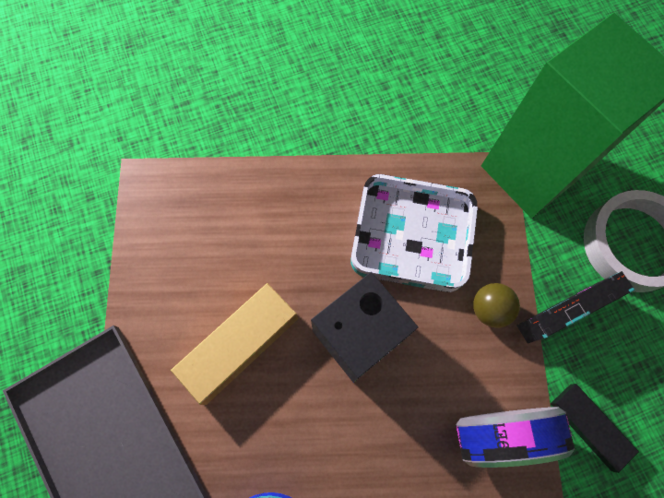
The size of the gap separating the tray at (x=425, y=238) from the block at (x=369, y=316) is 1.2 cm.
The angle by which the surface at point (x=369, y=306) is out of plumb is 90 deg.
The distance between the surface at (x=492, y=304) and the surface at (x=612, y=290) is 10.2 cm.
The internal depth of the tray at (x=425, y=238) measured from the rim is 1.8 cm.
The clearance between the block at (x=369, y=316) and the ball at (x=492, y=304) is 6.4 cm.
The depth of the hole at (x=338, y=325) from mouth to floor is 0.5 cm.
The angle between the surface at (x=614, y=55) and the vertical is 90 deg.
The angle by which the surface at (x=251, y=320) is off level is 0 deg.
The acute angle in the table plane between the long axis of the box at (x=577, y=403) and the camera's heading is 42 deg.
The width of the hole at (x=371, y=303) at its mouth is 1.9 cm.
